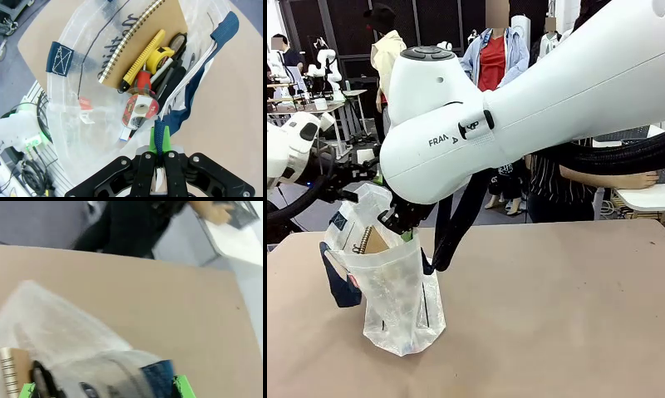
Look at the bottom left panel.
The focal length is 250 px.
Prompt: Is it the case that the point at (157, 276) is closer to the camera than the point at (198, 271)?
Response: Yes.

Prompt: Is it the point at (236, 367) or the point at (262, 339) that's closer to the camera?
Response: The point at (236, 367).

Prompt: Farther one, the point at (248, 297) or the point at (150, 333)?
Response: The point at (248, 297).

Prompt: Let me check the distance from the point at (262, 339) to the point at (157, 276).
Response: 1064 millimeters.

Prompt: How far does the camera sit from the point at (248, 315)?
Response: 871 millimeters.

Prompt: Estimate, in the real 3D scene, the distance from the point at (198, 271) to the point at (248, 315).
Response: 286 millimeters.

